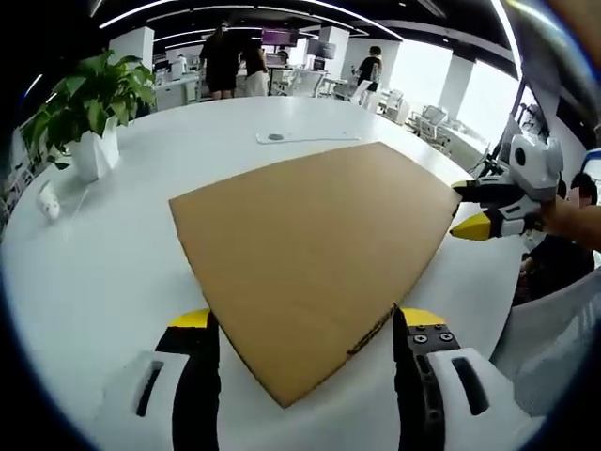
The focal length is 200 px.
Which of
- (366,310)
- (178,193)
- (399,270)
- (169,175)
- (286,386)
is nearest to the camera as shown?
(286,386)

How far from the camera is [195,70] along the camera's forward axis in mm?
3204

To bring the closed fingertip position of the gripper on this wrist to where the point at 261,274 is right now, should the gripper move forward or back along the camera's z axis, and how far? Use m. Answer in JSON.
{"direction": "back", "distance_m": 0.025}

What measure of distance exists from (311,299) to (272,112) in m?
0.69

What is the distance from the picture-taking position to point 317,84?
2184 mm

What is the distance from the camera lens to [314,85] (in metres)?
2.17

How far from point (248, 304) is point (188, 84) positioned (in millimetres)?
3486

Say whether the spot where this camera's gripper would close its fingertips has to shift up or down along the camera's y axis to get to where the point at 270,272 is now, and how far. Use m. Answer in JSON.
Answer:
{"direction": "up", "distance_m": 0.025}

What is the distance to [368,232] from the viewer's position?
134 mm

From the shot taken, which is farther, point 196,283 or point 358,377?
point 196,283

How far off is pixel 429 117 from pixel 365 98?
5.004 ft

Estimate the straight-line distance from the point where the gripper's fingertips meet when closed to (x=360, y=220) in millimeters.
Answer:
69

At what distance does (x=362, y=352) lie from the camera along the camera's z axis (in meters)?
0.15

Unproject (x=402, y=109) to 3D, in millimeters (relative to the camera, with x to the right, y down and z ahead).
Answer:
(2269, -2732, 3789)

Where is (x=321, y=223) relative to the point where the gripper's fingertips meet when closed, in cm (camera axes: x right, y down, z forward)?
(1.2, -5.1, 0.9)

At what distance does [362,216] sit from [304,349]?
0.10 m

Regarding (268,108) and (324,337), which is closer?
(324,337)

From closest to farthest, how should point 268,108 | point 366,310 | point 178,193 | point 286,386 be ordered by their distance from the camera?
point 286,386, point 366,310, point 178,193, point 268,108

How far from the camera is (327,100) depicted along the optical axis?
0.95 meters

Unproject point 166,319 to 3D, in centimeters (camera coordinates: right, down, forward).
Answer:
(-13.9, 9.5, 14.2)

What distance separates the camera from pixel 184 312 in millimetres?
153

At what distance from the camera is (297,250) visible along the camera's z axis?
11.5cm

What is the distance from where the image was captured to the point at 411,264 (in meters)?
0.12

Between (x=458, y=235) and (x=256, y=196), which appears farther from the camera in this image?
(x=458, y=235)

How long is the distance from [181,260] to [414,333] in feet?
0.75

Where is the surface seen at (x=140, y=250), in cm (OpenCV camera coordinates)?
(-21.3, 3.4, 18.5)

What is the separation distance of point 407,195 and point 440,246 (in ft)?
0.56
